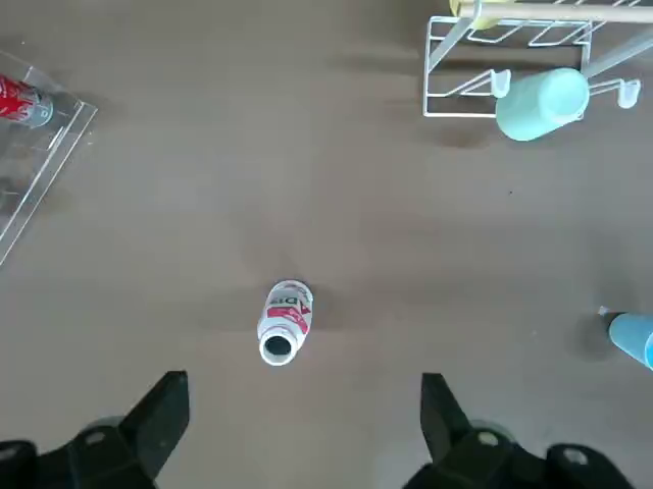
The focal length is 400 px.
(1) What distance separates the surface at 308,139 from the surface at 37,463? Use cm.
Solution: 52.2 centimetres
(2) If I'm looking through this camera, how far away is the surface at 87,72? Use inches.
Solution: 21.6 inches
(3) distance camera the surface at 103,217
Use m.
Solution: 0.577 metres
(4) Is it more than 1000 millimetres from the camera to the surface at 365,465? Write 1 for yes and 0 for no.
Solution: 0
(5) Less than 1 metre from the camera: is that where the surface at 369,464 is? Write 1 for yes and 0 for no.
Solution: 1
